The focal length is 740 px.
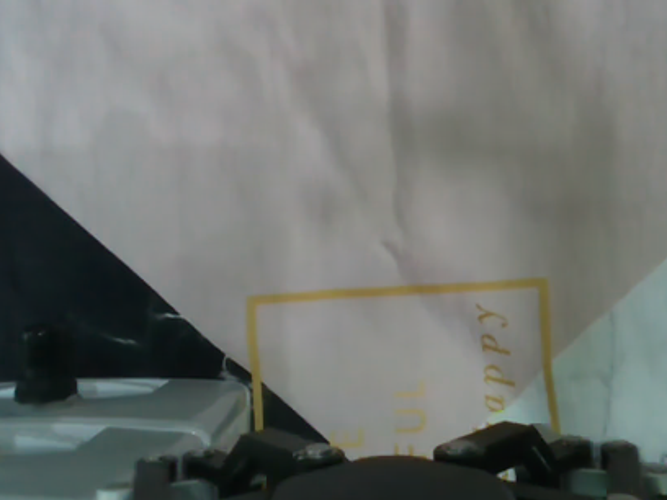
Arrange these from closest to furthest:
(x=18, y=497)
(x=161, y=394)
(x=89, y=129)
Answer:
(x=18, y=497) < (x=161, y=394) < (x=89, y=129)

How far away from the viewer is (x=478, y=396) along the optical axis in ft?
1.369

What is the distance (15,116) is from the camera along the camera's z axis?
1.426 feet

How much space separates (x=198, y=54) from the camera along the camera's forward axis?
0.425 m

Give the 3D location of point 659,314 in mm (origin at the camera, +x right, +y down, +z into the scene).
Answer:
(186, 37, 409)

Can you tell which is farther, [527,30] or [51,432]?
[527,30]

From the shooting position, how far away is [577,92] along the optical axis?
0.409 m

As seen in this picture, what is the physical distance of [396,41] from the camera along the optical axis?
416mm

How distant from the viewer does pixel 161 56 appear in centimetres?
42.7

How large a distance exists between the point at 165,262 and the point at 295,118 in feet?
0.359

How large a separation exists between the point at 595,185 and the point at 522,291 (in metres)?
0.074

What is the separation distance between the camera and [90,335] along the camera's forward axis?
0.435 m

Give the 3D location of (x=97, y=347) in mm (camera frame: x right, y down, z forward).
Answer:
(-132, 55, 435)

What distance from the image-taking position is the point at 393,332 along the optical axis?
42.0 centimetres

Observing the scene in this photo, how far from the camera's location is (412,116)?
16.41 inches

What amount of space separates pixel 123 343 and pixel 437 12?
259 mm

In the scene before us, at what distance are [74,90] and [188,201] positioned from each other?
89mm

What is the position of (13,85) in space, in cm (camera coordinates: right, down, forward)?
(-17.9, -9.3, 43.4)

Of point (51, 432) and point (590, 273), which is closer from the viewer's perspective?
point (51, 432)

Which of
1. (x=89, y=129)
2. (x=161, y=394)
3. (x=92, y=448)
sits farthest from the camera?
(x=89, y=129)

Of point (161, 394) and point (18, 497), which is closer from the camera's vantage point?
point (18, 497)

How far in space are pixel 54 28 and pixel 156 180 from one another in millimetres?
102

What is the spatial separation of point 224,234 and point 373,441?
14.5 cm
